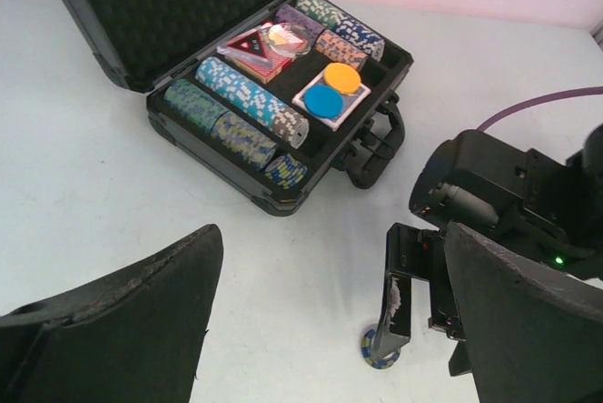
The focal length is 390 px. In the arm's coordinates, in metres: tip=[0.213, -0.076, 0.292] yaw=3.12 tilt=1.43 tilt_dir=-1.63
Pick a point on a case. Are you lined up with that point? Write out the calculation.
Case: pixel (157, 14)
Where the gripper would land, going straight down: (264, 349)
Offset right in the picture ~ -0.158 m
Offset up in the picture ~ 0.324 m
Picture right, in the arm's axes = (cos(yaw), sin(yaw)) = (cos(3.12), sin(3.12)) = (-1.000, 0.022)
Picture up, in the arm's axes = (-sin(yaw), cos(yaw)) = (-0.022, -1.000)
Move = offset right * picture right + offset up * picture up = -0.158 * (-1.000, 0.022) + 0.324 * (-0.022, -1.000) = (0.151, -0.327) m
Goal = tip + move = (0.213, -0.076) + (0.151, -0.327) = (0.364, -0.403) m
Distance to move = sqrt(0.151**2 + (-0.327)**2) = 0.360 m
Lined up (within 0.02 m)? 0.360 >= 0.02, so no
